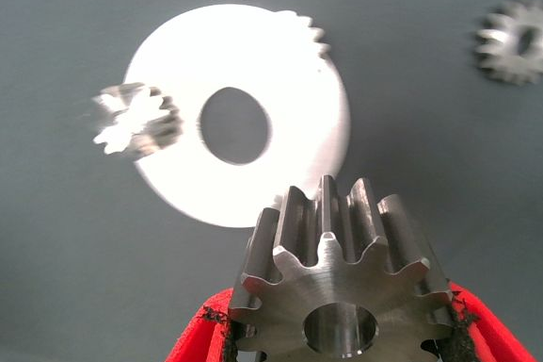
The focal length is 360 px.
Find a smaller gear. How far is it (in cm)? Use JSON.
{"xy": [525, 41], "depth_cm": 20.7}
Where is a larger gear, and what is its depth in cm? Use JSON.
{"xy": [342, 296], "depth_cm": 7.5}
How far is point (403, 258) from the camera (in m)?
0.07
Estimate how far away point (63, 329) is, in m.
0.29
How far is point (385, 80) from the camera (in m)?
0.22
